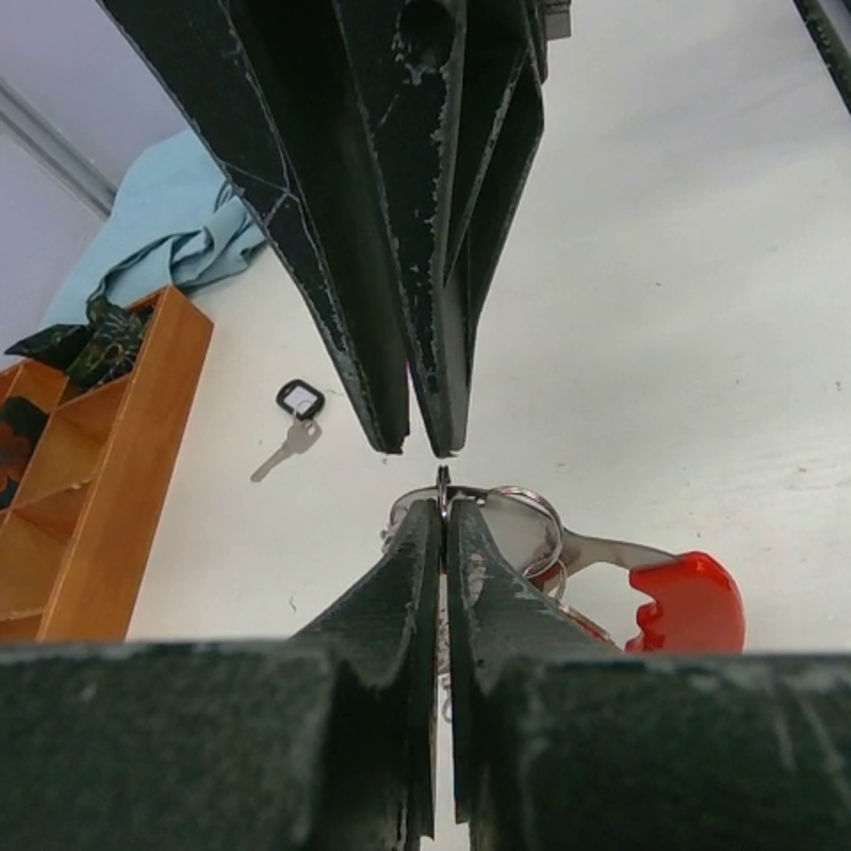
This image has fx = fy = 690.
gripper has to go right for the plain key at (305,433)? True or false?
False.
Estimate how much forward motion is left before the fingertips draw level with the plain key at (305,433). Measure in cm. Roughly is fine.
18 cm.
